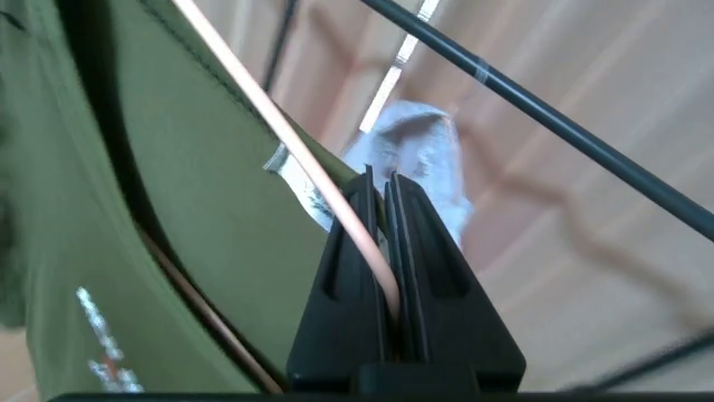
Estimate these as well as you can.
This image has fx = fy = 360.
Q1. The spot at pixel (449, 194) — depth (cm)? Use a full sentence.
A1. The range from the camera to the spot at pixel (449, 194) is 45.0 centimetres.

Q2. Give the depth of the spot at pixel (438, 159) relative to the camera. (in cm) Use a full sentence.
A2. By my estimate, the spot at pixel (438, 159) is 48.6 centimetres from the camera.

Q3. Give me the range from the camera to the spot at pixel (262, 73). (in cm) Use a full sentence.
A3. Measured from the camera, the spot at pixel (262, 73) is 84.4 centimetres away.

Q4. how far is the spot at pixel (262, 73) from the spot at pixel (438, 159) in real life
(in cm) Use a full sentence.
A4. As the crow flies, the spot at pixel (438, 159) to the spot at pixel (262, 73) is 54.4 centimetres.

